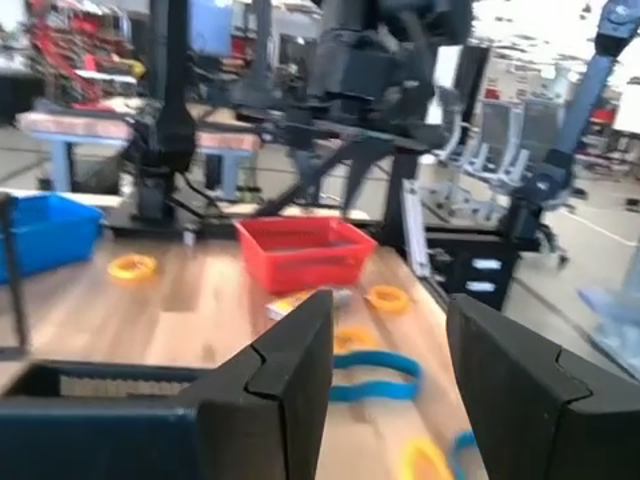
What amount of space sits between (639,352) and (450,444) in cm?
220.4

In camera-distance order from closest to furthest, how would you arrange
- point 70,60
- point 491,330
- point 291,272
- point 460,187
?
point 491,330
point 291,272
point 70,60
point 460,187

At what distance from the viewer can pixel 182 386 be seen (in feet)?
0.939

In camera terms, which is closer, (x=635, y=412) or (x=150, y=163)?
(x=635, y=412)

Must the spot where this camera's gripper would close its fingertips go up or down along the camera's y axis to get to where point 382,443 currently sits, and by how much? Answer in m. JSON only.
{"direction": "down", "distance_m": 0.129}

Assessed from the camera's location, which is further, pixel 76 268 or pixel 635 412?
pixel 76 268

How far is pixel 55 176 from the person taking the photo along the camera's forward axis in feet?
5.063

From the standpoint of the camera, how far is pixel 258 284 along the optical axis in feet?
1.731

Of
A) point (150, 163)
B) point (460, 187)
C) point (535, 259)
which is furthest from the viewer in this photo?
point (460, 187)

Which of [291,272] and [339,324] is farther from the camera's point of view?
[291,272]

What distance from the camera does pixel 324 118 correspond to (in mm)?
363

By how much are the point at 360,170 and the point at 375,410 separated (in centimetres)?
20.0

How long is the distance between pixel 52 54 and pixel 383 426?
2.057m

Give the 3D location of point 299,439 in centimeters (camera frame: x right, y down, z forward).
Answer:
(-0.3, 3.2, 6.9)

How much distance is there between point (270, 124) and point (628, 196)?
14.924ft

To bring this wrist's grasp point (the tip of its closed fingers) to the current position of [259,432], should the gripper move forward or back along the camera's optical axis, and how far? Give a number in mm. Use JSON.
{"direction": "back", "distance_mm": 59}

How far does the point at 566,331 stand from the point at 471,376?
2.493 metres

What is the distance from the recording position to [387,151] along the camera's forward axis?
0.367m

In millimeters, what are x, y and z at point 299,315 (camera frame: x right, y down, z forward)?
(-4, 16, 91)

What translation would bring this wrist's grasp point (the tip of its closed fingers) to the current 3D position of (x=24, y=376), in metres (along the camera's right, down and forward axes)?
(-0.197, 0.063, 0.164)

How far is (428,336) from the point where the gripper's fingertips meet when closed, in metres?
0.367

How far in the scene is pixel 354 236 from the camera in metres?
0.588

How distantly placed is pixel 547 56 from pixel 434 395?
144.21 inches

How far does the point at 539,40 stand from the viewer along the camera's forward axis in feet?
10.518

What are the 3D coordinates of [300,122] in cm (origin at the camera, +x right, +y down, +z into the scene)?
(-1.5, -9.7, 35.7)

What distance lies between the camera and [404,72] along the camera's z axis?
13.54 inches

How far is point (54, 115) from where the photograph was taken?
1478 millimetres
